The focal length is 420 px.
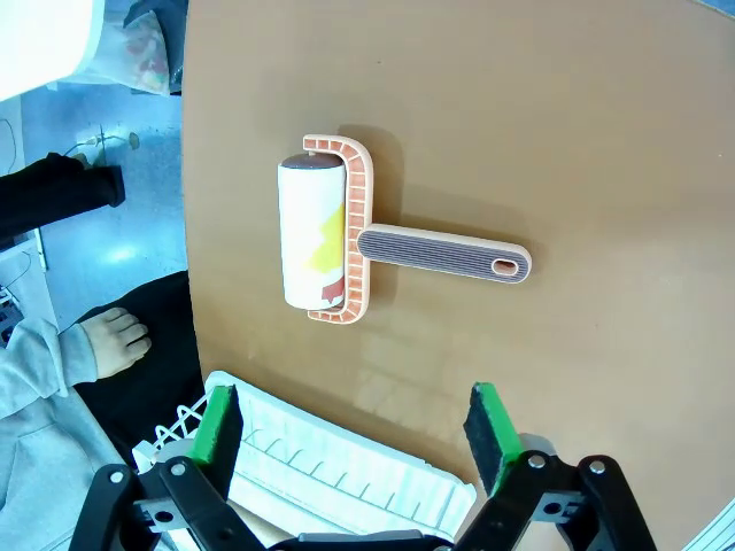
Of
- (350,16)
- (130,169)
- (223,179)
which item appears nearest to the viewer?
(350,16)

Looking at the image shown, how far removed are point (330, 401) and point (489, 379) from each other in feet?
0.542

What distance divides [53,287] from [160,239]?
1622mm

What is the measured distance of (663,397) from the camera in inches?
9.75

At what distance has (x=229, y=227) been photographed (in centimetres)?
36.7

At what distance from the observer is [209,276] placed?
1.322 ft

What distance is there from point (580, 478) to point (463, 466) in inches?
11.70

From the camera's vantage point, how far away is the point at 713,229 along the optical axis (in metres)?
0.194

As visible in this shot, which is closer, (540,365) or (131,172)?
(540,365)

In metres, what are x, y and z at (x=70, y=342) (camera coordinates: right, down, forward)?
(-0.437, 0.086, 0.497)

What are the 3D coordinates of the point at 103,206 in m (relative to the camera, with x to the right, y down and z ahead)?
(-1.236, -0.363, 1.650)

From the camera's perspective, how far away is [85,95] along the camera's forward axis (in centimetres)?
146.7

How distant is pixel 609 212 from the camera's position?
0.742 ft

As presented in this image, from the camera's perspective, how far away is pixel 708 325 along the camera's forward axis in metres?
0.214

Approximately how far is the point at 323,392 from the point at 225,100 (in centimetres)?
28.5

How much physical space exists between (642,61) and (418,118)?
151mm

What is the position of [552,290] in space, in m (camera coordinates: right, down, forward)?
(0.124, 0.005, 0.263)

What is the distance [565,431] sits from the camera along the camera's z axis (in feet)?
0.972

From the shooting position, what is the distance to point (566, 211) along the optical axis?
0.785 ft

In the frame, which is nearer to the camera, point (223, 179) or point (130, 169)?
point (223, 179)

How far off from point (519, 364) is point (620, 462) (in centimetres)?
13.3

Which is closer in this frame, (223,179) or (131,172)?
(223,179)

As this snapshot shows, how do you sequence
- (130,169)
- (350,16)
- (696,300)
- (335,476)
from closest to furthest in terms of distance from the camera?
(696,300) < (350,16) < (335,476) < (130,169)
